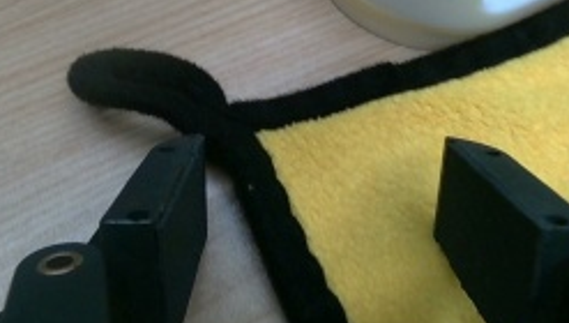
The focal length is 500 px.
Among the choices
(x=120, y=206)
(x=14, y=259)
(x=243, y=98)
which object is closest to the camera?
(x=120, y=206)

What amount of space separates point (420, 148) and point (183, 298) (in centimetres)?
6.7

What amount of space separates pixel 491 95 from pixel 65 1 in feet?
0.382

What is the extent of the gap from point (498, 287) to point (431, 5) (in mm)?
73

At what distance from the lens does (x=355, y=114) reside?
12.3 cm

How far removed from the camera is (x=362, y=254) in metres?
0.109

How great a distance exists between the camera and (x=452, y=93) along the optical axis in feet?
0.412

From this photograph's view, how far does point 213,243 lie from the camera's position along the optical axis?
4.27 inches

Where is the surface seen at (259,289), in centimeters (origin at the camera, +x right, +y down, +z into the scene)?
(-0.5, 2.7, 10.5)

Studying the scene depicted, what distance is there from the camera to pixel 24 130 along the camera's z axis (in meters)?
0.117

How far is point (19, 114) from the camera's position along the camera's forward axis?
0.390ft

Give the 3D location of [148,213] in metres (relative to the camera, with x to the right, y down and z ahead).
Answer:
(-0.019, 0.007, 0.071)

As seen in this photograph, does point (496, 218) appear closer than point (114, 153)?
Yes

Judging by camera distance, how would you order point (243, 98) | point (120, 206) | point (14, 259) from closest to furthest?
point (120, 206)
point (14, 259)
point (243, 98)

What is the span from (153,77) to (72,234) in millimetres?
39

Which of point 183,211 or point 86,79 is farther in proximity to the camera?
point 86,79

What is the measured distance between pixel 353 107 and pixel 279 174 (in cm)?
2.6

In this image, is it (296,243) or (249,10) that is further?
(249,10)

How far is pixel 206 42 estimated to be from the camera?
0.133 meters

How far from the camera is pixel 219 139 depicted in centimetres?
10.3

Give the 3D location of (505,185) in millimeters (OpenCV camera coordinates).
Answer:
(34, 4, 77)

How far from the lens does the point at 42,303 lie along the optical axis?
2.30 inches

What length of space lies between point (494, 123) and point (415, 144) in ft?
0.062
